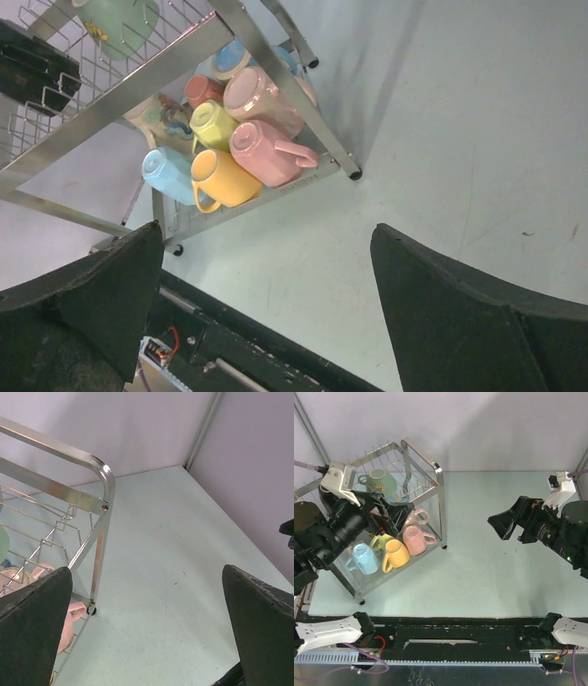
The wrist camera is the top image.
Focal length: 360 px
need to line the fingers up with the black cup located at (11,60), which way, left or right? left
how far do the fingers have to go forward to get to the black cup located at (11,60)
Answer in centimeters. 27.9
